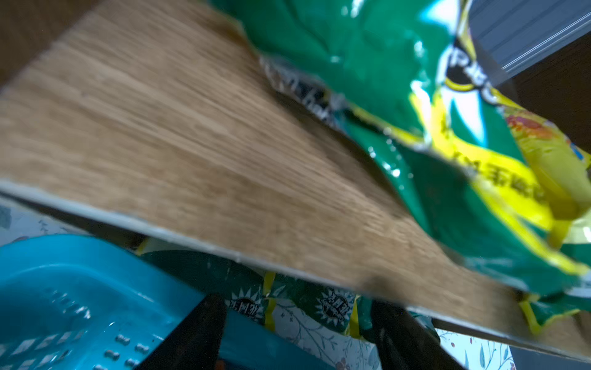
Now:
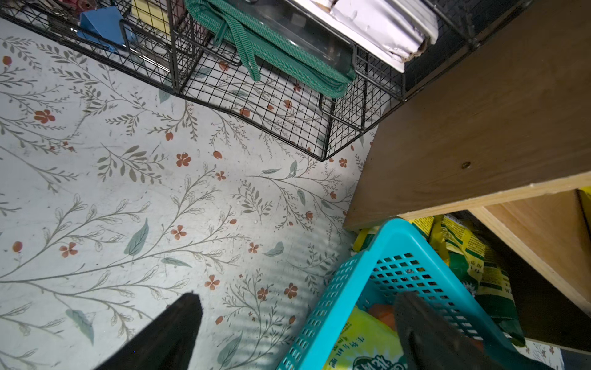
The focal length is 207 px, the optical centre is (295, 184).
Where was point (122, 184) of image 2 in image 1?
out of view
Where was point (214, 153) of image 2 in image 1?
out of view
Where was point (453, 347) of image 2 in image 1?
on the gripper
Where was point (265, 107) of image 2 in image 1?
out of view
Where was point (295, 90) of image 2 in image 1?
out of view
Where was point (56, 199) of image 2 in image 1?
out of view
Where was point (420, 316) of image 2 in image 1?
on the gripper
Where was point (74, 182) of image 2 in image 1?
out of view
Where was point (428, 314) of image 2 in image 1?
on the gripper
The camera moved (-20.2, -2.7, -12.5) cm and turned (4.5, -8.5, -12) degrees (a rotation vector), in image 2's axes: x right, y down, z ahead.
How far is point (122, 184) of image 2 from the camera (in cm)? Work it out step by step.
In image 1: out of view, so can't triangulate
Depth ≈ 21.8 cm
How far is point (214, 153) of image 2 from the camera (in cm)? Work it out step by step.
In image 1: out of view, so can't triangulate
Depth ≈ 26.6 cm
